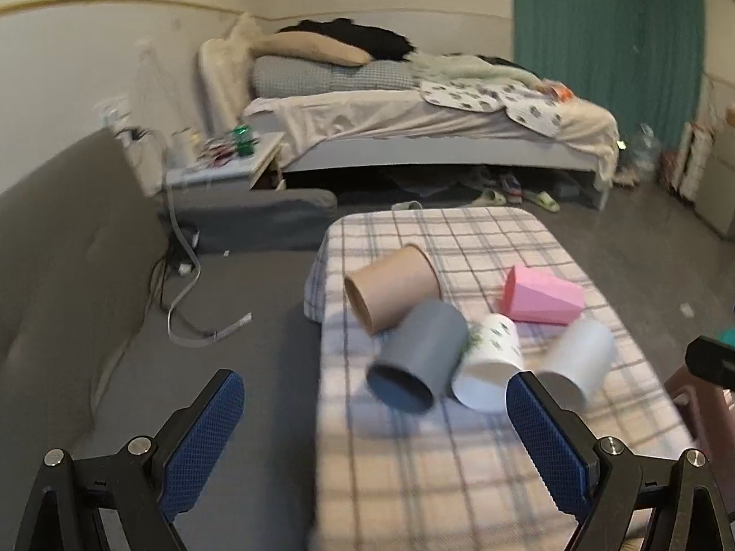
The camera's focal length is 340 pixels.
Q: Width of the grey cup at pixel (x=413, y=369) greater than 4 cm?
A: yep
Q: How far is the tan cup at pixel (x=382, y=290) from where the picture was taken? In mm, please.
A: The depth is 359 mm.
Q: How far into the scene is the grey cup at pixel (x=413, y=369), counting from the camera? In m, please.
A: Roughly 0.277 m.
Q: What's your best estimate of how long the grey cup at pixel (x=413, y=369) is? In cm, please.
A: 11.5 cm end to end.
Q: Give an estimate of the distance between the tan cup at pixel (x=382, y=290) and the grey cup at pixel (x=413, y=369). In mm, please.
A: Around 105 mm.
